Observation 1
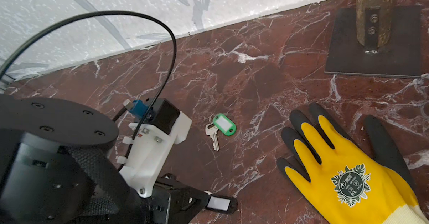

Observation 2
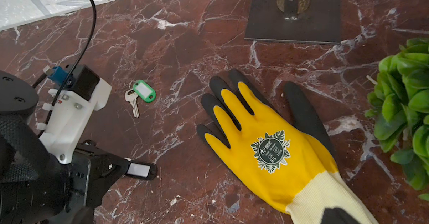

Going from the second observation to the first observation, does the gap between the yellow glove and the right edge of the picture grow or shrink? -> shrink
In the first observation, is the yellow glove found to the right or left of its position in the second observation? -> right
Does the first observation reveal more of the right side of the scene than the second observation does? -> no
